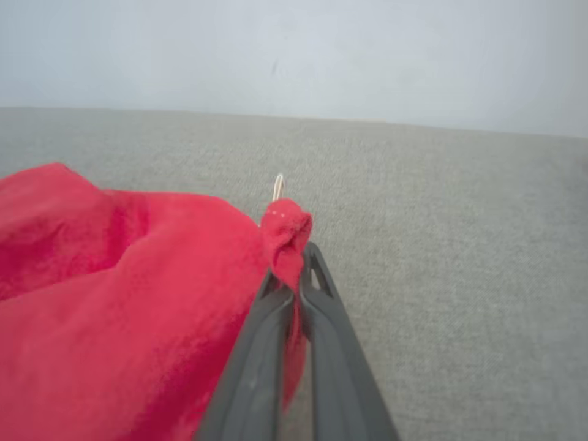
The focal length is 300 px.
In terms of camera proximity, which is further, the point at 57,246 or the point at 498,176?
the point at 498,176

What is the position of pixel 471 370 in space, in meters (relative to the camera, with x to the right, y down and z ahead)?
(0.079, 0.067, 0.123)

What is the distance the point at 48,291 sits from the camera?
0.481ft

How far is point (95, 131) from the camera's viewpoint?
352 mm

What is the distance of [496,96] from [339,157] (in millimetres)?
290

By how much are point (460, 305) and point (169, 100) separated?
0.499 meters

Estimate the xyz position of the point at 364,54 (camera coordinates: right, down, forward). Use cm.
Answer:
(9.2, -21.5, 39.9)

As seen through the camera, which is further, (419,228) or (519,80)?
(519,80)

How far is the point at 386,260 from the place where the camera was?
171 millimetres

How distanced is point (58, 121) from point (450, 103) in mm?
517

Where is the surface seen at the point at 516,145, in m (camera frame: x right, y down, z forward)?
(0.202, -0.069, 0.265)

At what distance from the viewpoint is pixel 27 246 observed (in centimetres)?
16.1

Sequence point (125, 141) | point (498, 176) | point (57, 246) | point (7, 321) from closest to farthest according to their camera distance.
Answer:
point (7, 321) → point (57, 246) → point (498, 176) → point (125, 141)

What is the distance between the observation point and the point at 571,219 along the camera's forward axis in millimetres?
185

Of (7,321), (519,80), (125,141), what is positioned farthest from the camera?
(519,80)

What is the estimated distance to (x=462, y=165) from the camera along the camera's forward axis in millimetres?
241

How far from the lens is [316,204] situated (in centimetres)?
21.3

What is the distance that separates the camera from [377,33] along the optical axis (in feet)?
1.253

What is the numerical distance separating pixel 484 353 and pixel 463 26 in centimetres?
39.0

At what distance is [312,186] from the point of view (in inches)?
9.15

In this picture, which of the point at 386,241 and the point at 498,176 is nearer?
the point at 386,241

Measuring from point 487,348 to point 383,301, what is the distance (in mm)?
51

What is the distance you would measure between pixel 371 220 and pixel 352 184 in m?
0.044
